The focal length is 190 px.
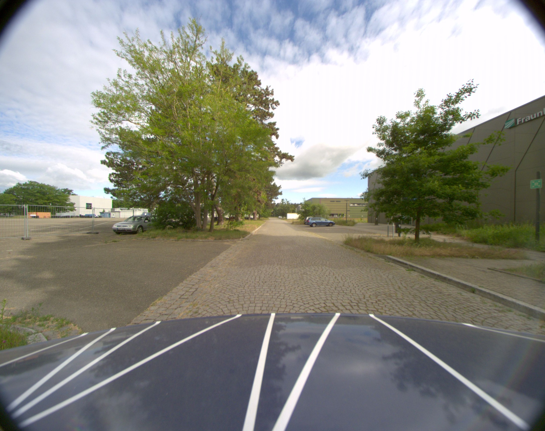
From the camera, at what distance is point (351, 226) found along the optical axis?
27382mm

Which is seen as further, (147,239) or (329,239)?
(329,239)

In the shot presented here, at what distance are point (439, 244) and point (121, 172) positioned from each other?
24164mm

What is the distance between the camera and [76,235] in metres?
14.1

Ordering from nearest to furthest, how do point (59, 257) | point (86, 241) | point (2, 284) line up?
point (2, 284) < point (59, 257) < point (86, 241)

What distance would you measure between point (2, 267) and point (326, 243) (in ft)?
43.5

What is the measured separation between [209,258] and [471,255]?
9.65 meters

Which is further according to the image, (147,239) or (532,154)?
(532,154)

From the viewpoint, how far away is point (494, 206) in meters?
16.5

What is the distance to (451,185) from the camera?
783 cm

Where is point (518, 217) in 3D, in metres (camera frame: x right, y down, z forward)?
(19.24, 0.02, 15.04)

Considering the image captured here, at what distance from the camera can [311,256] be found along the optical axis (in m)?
7.94

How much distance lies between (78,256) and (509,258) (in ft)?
52.6

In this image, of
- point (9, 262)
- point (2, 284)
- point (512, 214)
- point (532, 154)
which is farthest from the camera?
point (512, 214)

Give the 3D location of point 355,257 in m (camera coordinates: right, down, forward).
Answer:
(3.38, 1.65, 7.89)

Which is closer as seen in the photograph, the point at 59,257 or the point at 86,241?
the point at 59,257

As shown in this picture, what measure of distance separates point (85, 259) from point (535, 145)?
27.8 metres

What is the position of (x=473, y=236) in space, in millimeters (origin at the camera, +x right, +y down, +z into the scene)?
(12768, 1207, 12204)

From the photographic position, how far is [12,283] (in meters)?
4.63

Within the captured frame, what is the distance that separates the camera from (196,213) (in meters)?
14.2

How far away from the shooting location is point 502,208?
52.5 feet

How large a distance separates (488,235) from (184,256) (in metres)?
16.3

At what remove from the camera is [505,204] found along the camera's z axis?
15766 mm
